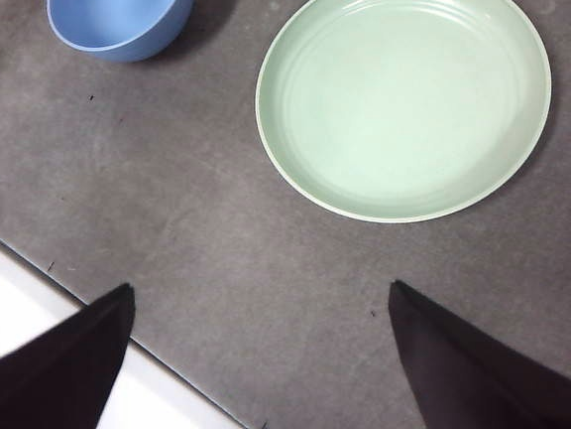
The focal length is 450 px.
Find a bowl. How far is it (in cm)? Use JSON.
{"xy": [121, 2], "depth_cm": 43.7}
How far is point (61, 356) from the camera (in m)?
0.086
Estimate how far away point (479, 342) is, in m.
0.088
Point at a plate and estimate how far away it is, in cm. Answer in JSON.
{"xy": [402, 91], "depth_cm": 34.1}
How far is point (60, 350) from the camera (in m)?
0.086
